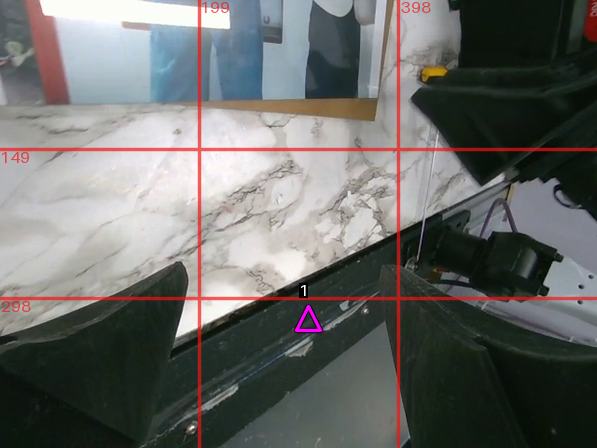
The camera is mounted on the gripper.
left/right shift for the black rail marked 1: Right 14 millimeters.
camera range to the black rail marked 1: 386 millimeters.
